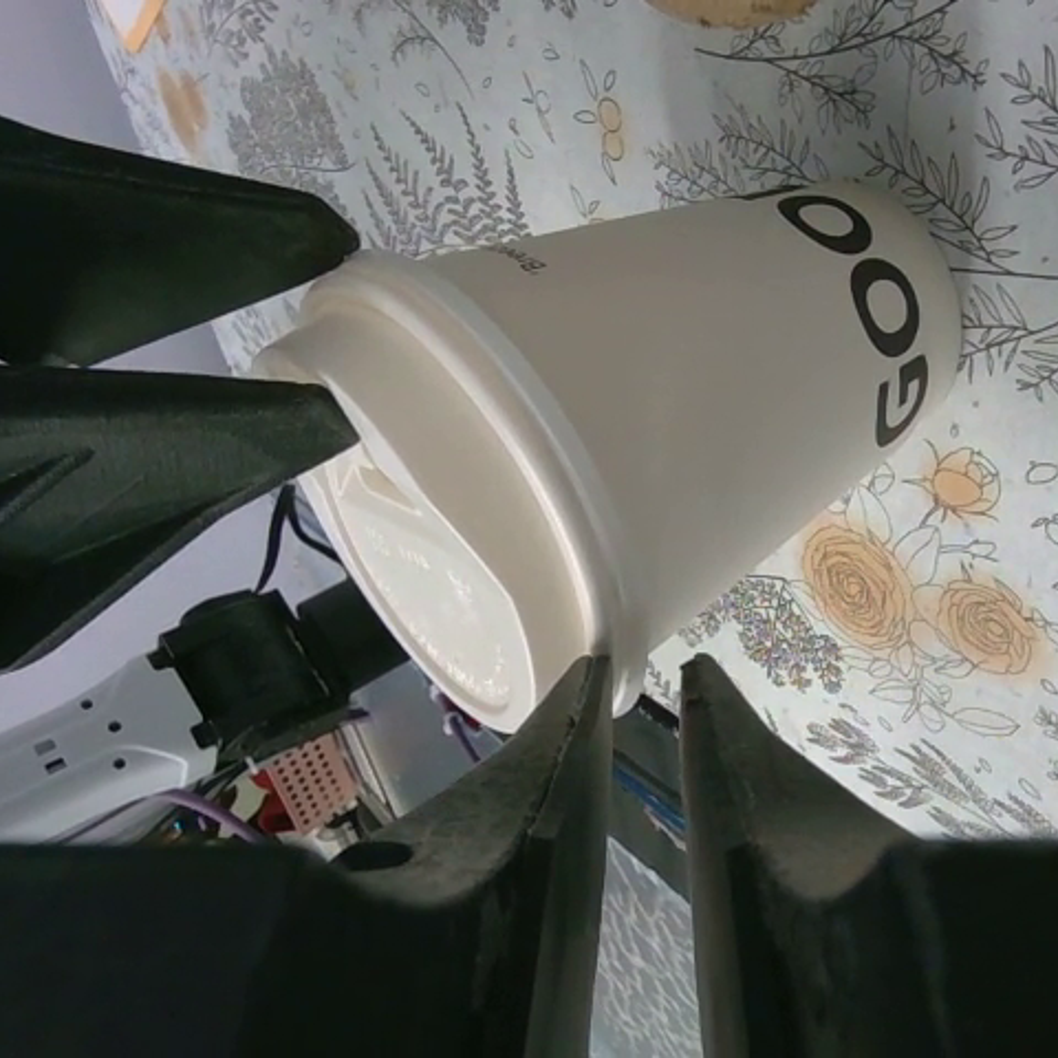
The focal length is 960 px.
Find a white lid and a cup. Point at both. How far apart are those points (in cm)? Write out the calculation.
White lid: pixel (439, 501), depth ≈ 13.6 cm
Cup: pixel (627, 386), depth ≈ 14.3 cm
Difference in the image plane ≈ 3.2 cm
Depth difference = 14.3 - 13.6 = 0.7 cm
Straight-line distance = √(difference in the image plane² + depth difference²) = √(3.2² + 0.7²) = 3.3 cm
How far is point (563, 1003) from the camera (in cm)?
7.6
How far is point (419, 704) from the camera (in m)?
0.712
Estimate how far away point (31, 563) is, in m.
0.154
